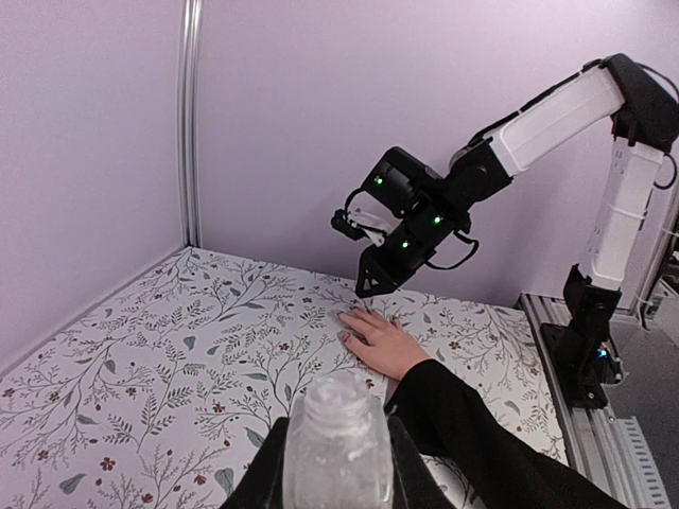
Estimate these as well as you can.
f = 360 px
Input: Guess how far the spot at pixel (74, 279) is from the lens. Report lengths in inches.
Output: Approximately 18.9 inches.
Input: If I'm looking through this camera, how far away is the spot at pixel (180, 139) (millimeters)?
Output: Approximately 700 millimeters.
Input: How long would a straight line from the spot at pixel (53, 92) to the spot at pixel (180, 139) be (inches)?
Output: Approximately 13.2 inches.
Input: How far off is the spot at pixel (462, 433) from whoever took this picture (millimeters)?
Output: Approximately 314 millimeters.
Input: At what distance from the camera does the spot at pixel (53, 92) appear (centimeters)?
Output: Approximately 37.2 centimeters.
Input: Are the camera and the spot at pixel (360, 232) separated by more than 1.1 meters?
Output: No.
